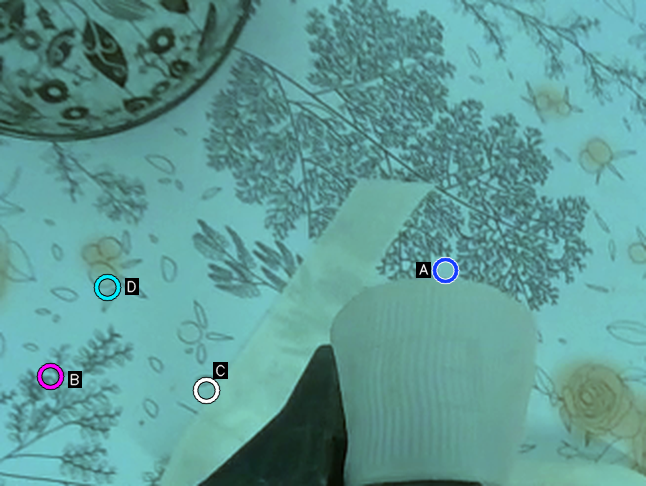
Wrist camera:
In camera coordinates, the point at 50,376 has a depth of 269 mm.
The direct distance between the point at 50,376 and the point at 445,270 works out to 148 mm.
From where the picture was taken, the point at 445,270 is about 295 mm away.
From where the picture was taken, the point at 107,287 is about 277 mm away.
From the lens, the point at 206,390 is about 276 mm away.
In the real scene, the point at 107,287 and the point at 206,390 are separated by 51 mm, point to point.
